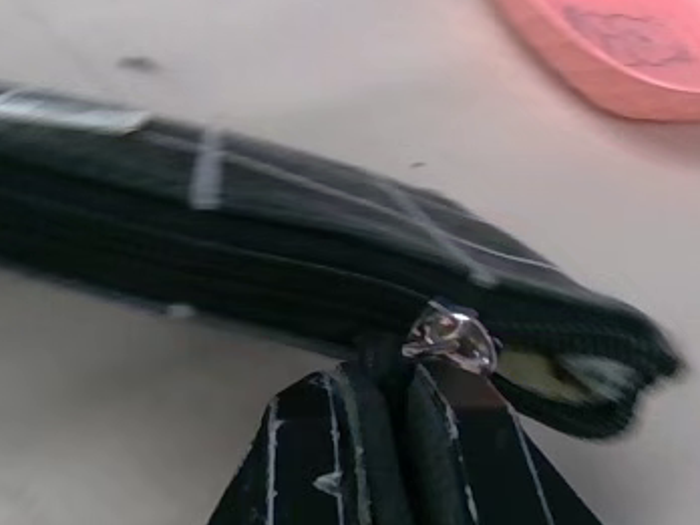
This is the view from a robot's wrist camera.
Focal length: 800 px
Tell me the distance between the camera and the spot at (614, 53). 29.5 cm, roughly.
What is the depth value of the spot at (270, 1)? 28.7 cm or so.
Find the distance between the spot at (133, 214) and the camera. It's roughly 9.3 cm from the lens.
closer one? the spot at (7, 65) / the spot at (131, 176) The spot at (131, 176), by the look of it.
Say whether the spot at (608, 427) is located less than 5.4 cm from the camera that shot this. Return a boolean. False
